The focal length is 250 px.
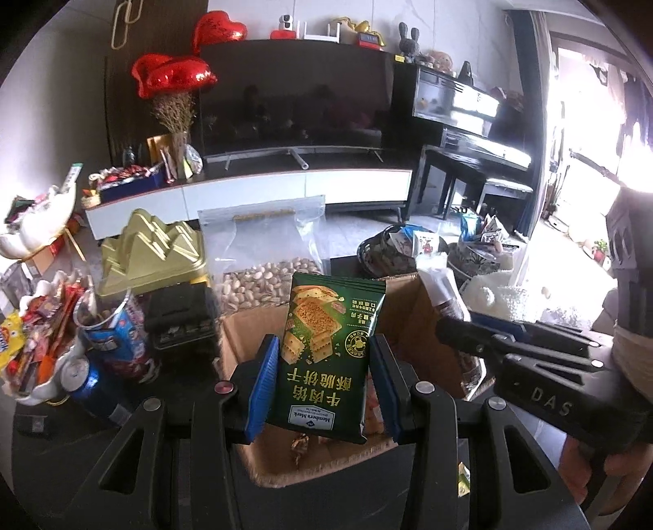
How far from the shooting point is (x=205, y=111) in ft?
3.510

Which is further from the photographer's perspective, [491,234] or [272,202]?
[491,234]

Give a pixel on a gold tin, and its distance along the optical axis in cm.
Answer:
[151, 253], 31.5 cm

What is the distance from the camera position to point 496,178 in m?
1.313

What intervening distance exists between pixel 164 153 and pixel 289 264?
1.185m

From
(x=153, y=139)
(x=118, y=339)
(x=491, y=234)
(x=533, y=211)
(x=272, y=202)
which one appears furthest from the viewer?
(x=533, y=211)

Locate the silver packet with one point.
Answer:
(443, 293)

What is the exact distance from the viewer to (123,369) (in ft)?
0.809

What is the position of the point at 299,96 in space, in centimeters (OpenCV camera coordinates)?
(-13.9, -106.4, 118.9)

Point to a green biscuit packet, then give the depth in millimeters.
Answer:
(331, 358), 114 millimeters

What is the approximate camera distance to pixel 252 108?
1.161 meters

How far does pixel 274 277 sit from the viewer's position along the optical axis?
451mm

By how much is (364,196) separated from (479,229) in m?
0.970

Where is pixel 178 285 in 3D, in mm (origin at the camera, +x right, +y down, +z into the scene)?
(-221, 12, 340)

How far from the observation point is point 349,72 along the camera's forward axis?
114.2 centimetres

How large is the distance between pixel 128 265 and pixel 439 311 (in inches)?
16.02

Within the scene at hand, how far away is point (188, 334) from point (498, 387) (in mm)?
337

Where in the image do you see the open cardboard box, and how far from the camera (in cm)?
[245, 338], 23.9 cm

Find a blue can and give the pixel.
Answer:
(87, 378)

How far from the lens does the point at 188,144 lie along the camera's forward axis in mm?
1129

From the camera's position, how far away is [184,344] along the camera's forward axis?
292 millimetres

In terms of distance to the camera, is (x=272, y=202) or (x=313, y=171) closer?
(x=272, y=202)
